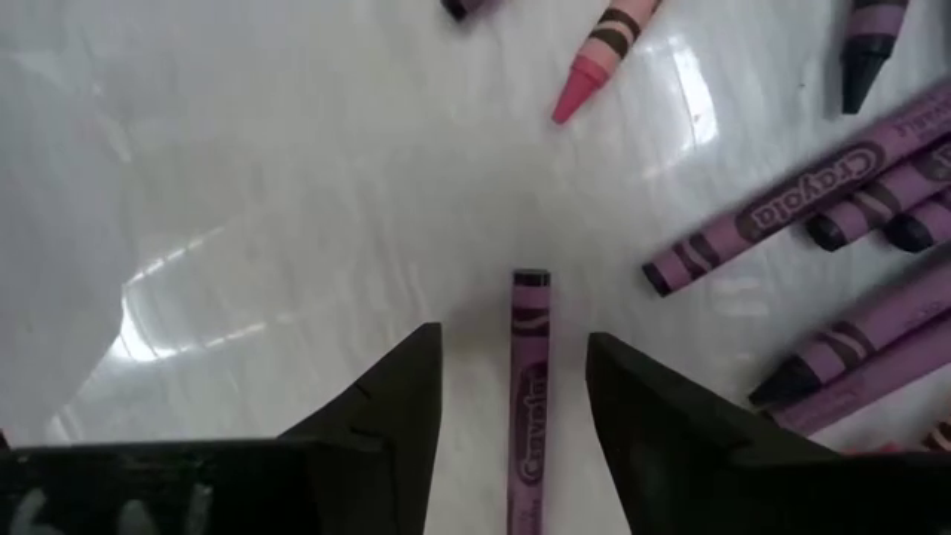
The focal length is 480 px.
**If the red crayon located at (609,57) is towed to the left on screen, is it being pulled toward the purple crayon located at (818,186)?**
no

**To nest the red crayon located at (609,57) onto the purple crayon located at (818,186), which horizontal direction must the red crayon located at (609,57) move as the camera sees it: left or right?**
right

